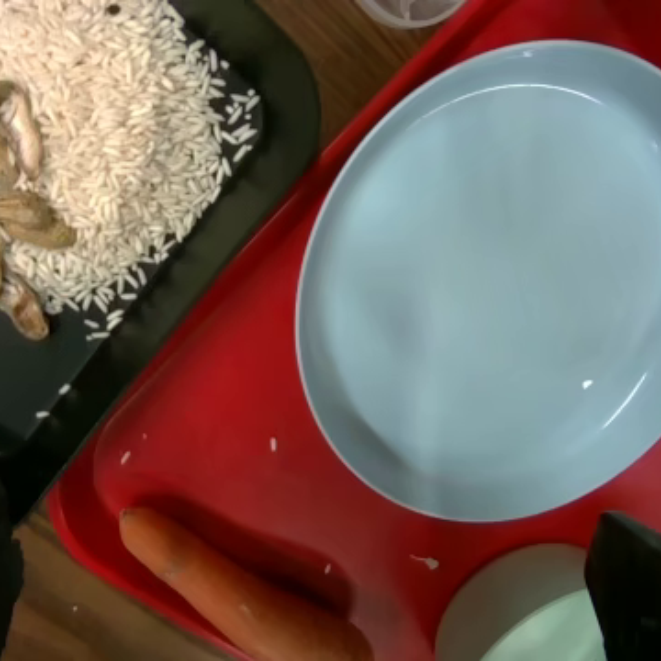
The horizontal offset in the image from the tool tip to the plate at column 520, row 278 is 0.088 m right.
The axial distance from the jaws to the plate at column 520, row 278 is 0.157 m.
